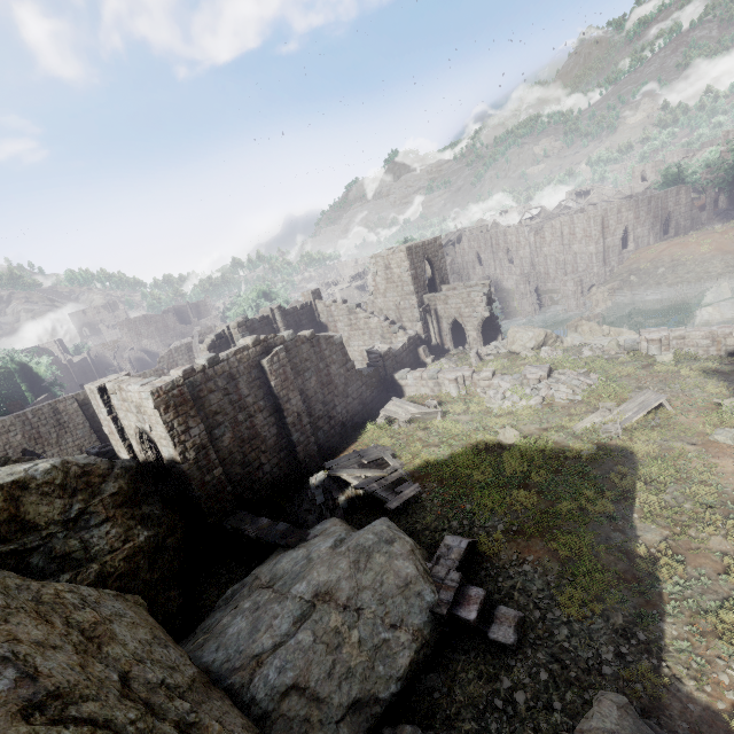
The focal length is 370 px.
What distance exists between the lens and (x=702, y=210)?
2286 inches

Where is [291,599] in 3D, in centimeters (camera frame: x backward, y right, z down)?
(-963, -197, 610)

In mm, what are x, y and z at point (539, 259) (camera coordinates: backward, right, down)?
(-53938, 25367, -15760)

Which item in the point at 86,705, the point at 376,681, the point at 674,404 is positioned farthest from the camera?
the point at 674,404

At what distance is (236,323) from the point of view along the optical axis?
25578 millimetres

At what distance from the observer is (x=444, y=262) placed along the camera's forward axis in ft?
117

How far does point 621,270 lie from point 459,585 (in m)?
50.6

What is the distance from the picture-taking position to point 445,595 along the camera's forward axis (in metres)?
9.27

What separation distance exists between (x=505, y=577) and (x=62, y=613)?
10.3 metres

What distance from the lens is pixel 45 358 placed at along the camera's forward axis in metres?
46.8

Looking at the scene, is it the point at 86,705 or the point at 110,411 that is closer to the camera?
the point at 86,705

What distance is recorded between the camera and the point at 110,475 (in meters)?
11.8

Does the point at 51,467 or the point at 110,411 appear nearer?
the point at 51,467

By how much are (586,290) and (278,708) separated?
168 ft

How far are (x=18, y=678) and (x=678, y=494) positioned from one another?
15.2 meters

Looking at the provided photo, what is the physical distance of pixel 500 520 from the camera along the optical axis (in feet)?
40.1

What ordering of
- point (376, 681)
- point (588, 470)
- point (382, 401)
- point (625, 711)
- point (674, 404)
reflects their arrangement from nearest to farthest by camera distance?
point (625, 711)
point (376, 681)
point (588, 470)
point (674, 404)
point (382, 401)

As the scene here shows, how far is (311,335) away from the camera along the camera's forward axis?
64.6ft

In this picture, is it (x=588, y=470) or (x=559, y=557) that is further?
(x=588, y=470)

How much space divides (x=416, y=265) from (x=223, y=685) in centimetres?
3018

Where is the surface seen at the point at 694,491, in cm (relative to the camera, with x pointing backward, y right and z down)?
(-1095, 977, 371)

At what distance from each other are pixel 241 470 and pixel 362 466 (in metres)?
5.34

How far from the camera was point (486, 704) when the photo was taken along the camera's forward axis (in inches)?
300
